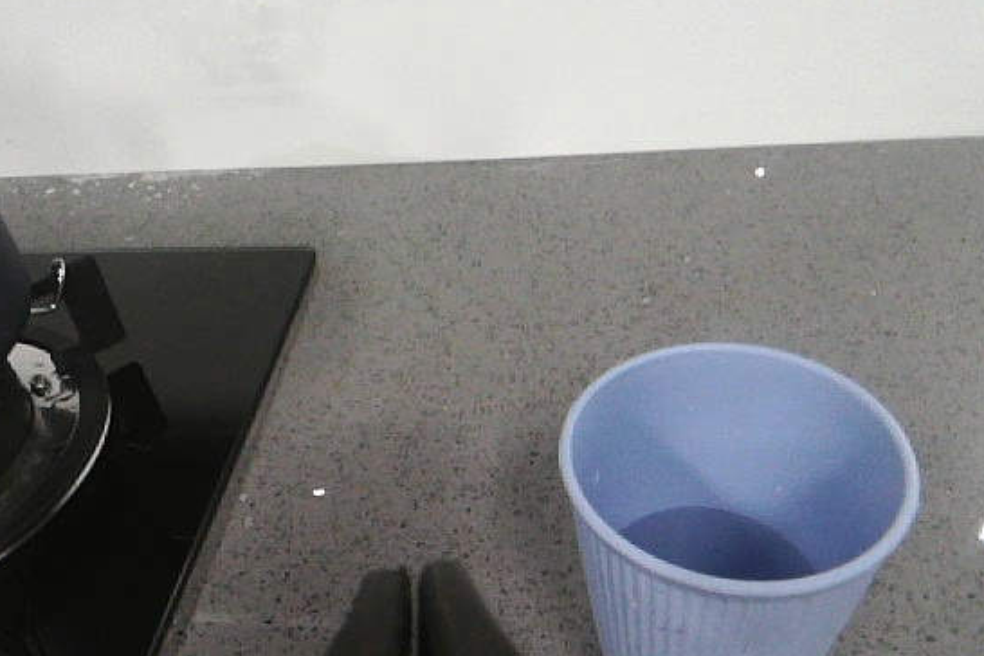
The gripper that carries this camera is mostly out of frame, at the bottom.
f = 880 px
Is the pale blue ribbed cup beyond where the jaws end up after a 0.2 meters advance along their pointing direction? (Y/N)
N
left or right of the jaws: the pale blue ribbed cup
right
